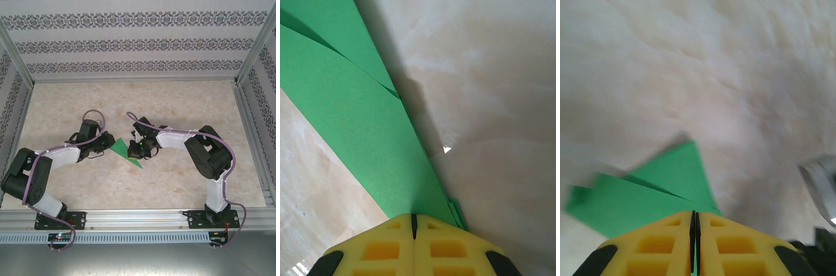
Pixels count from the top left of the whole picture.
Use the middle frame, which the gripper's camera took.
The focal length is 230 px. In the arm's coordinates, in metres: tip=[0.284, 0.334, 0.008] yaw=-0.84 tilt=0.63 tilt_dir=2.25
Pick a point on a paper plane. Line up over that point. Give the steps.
Paper plane: pixel (363, 126)
Spot straight below the gripper: (418, 223)
Gap right in the image ≈ -0.023 m
Gap up in the image ≈ 0.040 m
Image right, in the arm's axes = (cos(yaw), sin(yaw)) = (cos(-0.84), sin(-0.84)) = (0.667, -0.745)
Image up, in the arm's axes = (-sin(yaw), cos(yaw)) = (0.745, 0.667)
Move = gap right * image right + gap up * image up = -0.023 * (0.667, -0.745) + 0.040 * (0.745, 0.667) = (0.014, 0.044) m
New position = tip + move = (0.284, 0.334) + (0.014, 0.044) = (0.298, 0.378) m
Length of the move = sqrt(0.014^2 + 0.044^2) = 0.046 m
Lined up before moving (within 0.02 m)? 0.046 >= 0.02, so no
